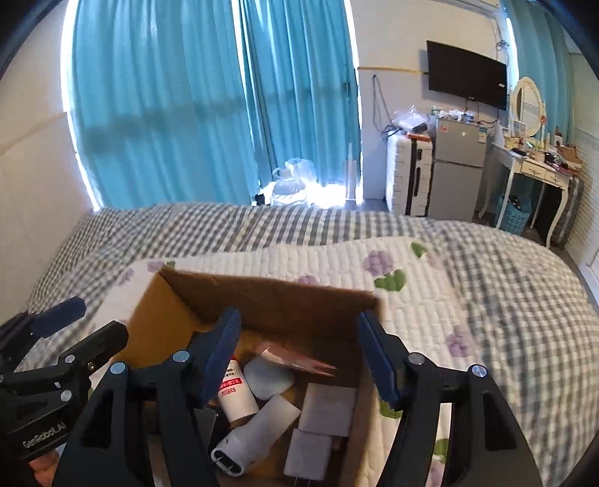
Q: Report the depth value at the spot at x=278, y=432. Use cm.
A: 16.6 cm
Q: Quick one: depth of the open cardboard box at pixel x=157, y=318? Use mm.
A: 204 mm
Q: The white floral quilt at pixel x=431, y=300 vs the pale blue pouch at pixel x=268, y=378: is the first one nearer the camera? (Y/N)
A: N
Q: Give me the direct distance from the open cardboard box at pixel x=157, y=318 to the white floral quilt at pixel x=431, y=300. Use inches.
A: 12.7 in
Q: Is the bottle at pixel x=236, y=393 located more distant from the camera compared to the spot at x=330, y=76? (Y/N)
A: N
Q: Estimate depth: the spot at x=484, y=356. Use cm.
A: 17.3 cm
